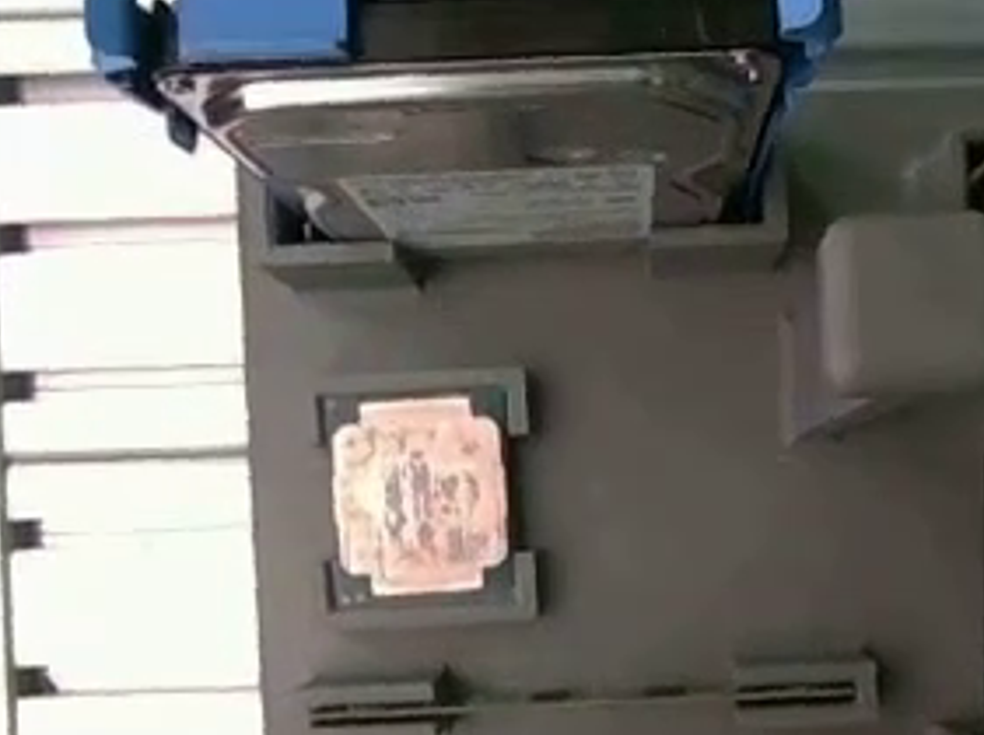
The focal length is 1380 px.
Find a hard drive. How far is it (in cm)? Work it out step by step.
Pixel: (449, 99)
Endpoints: (131, 92), (797, 88)
Apparent span = √((797 − 131)² + (92 − 88)²) = 666 px
Actual span ≈ 11.0 cm
Distance from the camera = focal length × actual span / apparent span = 1380 × 11.0 / 666 = 22.8 cm
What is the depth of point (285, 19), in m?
0.21
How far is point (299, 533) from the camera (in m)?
0.36
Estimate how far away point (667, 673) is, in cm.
36.0
